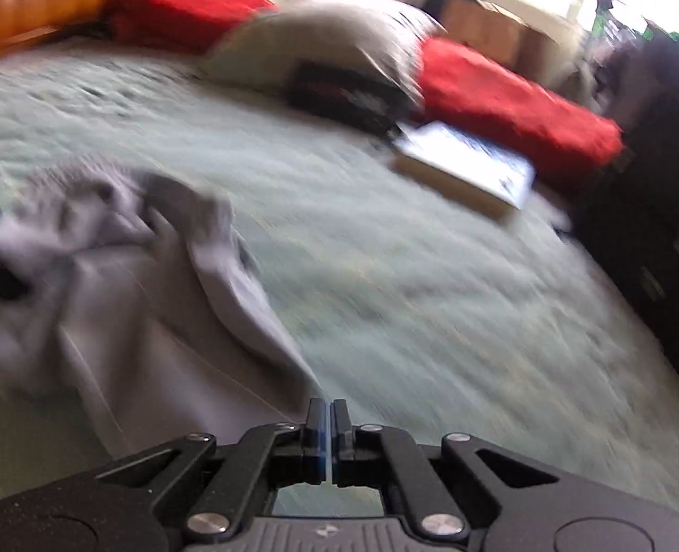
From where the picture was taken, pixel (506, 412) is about 25.5 centimetres away.
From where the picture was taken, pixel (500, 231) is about 46.1 centimetres away.
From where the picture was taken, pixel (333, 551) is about 4.9 centimetres away.
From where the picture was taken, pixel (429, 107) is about 72.2 centimetres away.
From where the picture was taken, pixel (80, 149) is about 39.0 centimetres away.
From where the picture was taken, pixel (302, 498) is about 18.1 centimetres away.
